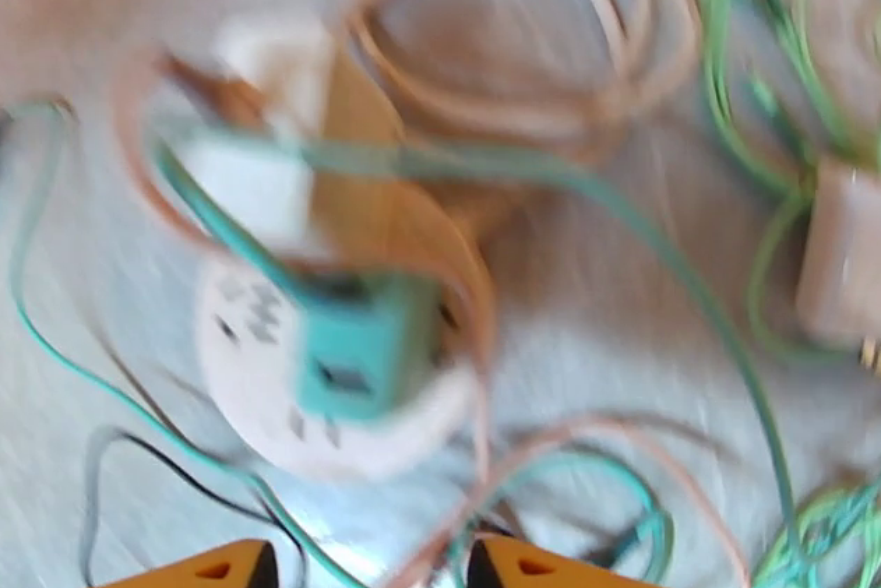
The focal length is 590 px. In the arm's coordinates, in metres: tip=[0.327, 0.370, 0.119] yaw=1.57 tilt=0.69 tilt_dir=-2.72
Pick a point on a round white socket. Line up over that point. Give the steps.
Round white socket: at (246, 333)
Spot straight below the gripper: (480, 435)
Error right in the image ~ -0.074 m
Error up in the image ~ 0.036 m
Image right, in the arm's axes = (cos(yaw), sin(yaw)) = (cos(1.57), sin(1.57)) = (0.001, 1.000)
Image up, in the arm's axes = (-sin(yaw), cos(yaw)) = (-1.000, 0.001)
Move = error right * image right + error up * image up = -0.074 * (0.001, 1.000) + 0.036 * (-1.000, 0.001) = (-0.036, -0.074) m
Goal = tip + move = (0.327, 0.370) + (-0.036, -0.074) = (0.291, 0.296) m
Length of the move = sqrt((-0.036)**2 + (-0.074)**2) = 0.082 m
Already lined up (within 0.02 m)? 0.082 >= 0.02, so no
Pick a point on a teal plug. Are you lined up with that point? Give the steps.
Teal plug: at (367, 347)
Spot straight below the gripper: (480, 435)
Error right in the image ~ -0.015 m
Error up in the image ~ 0.033 m
Image right, in the arm's axes = (cos(yaw), sin(yaw)) = (cos(1.57), sin(1.57)) = (0.001, 1.000)
Image up, in the arm's axes = (-sin(yaw), cos(yaw)) = (-1.000, 0.001)
Move = error right * image right + error up * image up = -0.015 * (0.001, 1.000) + 0.033 * (-1.000, 0.001) = (-0.033, -0.015) m
Goal = tip + move = (0.327, 0.370) + (-0.033, -0.015) = (0.294, 0.355) m
Length of the move = sqrt((-0.033)**2 + (-0.015)**2) = 0.036 m
Lined up (within 0.02 m)? 0.036 >= 0.02, so no
